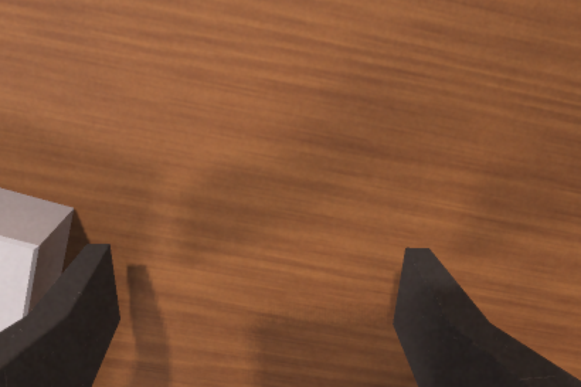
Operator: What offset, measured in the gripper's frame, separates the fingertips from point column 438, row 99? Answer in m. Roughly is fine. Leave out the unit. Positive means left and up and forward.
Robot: (-0.04, 0.04, 0.02)
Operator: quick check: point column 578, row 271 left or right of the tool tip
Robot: right
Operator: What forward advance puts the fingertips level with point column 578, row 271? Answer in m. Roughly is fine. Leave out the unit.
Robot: 0.02
